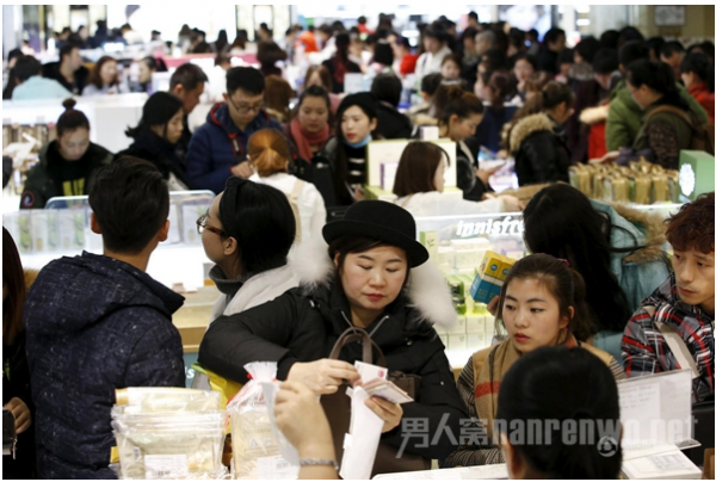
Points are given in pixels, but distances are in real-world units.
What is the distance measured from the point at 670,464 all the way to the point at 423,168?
3.04m

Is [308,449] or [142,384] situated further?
[142,384]

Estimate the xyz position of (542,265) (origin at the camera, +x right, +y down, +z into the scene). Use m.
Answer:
(0.57, 0.07, 2.88)

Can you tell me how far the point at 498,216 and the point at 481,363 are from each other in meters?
1.85

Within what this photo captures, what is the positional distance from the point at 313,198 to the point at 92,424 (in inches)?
107

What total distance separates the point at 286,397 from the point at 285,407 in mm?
22

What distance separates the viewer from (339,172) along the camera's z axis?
646cm

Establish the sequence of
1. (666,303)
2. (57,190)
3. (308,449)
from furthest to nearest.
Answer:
(57,190)
(666,303)
(308,449)

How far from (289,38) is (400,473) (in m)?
16.9

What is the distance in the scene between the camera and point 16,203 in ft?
23.3

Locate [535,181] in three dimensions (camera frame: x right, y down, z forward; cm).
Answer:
(123, -41, 651)

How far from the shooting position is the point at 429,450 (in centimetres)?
252

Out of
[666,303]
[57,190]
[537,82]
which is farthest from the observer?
[537,82]

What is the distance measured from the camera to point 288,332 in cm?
278

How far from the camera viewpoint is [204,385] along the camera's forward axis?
283 centimetres

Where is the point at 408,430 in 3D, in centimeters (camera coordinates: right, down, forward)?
(13, 50, 249)

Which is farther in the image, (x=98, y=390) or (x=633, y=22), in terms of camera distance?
(x=633, y=22)

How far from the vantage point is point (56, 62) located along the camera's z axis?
12609 millimetres

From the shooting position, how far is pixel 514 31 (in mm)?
14930

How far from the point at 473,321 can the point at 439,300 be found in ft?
5.14

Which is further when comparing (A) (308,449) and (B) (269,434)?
(B) (269,434)

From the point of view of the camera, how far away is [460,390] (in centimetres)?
299

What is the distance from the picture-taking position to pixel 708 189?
512 centimetres
